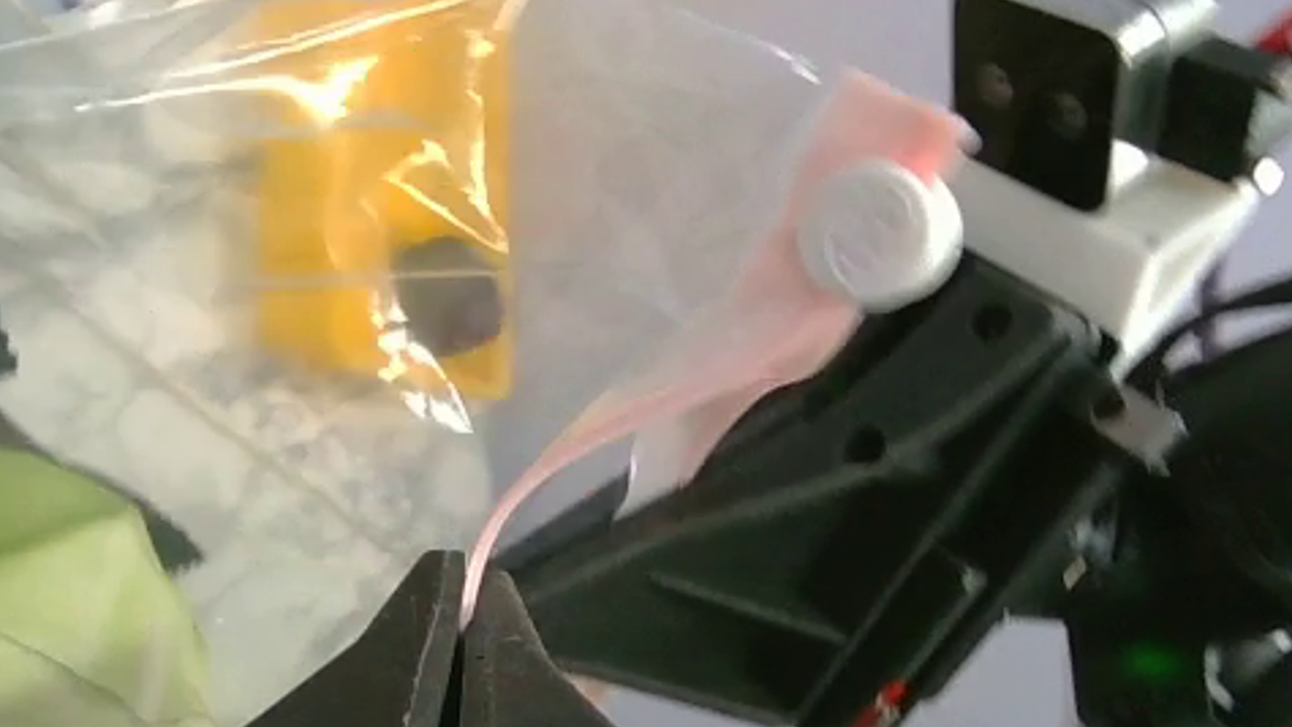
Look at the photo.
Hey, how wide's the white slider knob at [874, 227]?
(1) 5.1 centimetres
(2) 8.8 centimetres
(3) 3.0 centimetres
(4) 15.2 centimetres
(3)

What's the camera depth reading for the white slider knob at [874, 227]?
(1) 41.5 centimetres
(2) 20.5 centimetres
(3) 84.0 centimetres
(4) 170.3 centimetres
(2)

